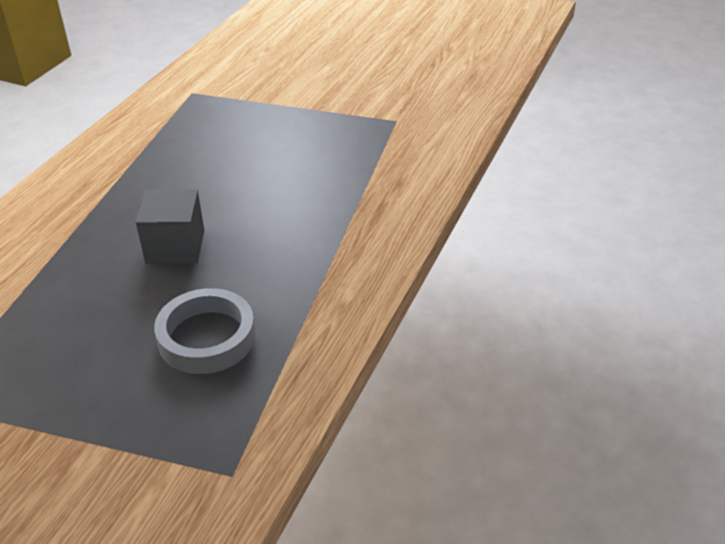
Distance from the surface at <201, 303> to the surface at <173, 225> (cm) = 9.9 centimetres
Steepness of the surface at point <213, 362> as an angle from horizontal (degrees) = 90°
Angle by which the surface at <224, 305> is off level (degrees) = 90°
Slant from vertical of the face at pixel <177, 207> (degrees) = 90°
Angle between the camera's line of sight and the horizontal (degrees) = 41°
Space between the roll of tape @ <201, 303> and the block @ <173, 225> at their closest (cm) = 7.2 centimetres
